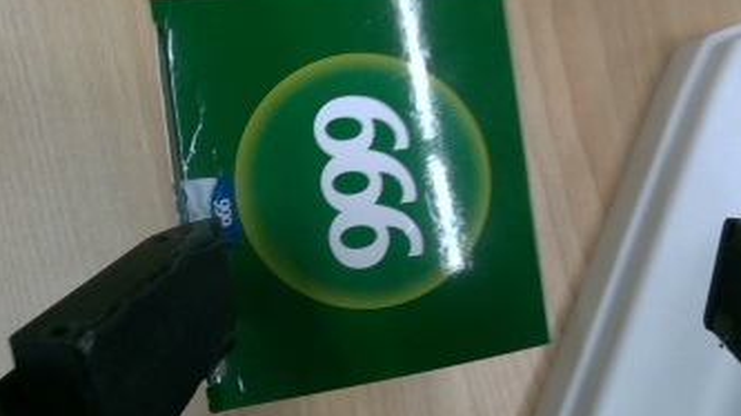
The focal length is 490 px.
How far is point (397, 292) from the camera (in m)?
0.104
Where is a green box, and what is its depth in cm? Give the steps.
Position in the image: (348, 154)
Opposite edges: (179, 205), (520, 158)
Apparent span = √((520 - 179)² + (205 - 158)²) = 344 px
True span ≈ 7.3 cm
Distance = focal length × true span / apparent span = 490 × 7.3 / 344 = 10.4 cm
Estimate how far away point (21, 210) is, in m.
0.157
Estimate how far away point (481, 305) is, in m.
0.108
